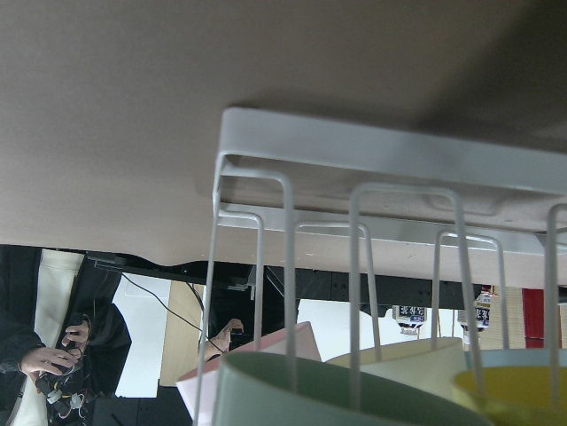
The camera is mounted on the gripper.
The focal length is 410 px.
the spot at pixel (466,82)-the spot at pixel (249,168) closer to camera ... spot at pixel (466,82)
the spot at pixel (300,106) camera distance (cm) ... 12.1
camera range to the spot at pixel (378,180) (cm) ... 17.6
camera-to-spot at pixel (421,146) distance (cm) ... 12.9
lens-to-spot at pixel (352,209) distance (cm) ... 15.1
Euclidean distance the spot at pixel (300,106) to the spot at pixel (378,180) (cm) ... 6.8
